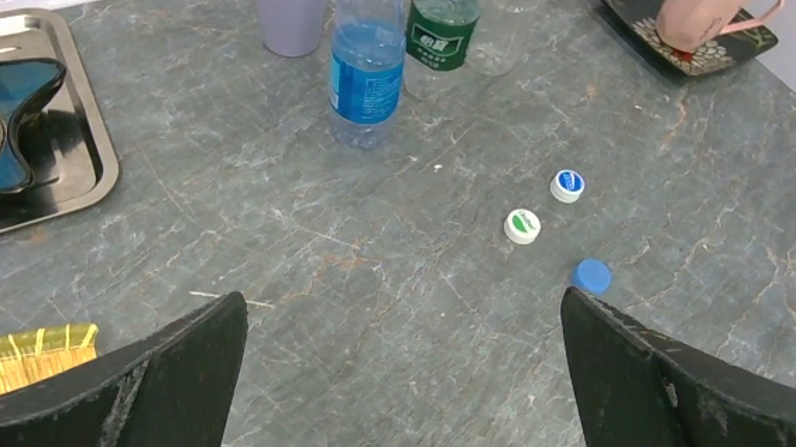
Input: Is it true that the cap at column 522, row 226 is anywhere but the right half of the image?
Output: no
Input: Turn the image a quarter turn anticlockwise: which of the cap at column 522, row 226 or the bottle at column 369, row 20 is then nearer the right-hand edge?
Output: the cap
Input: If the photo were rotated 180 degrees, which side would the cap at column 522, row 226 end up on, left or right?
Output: left
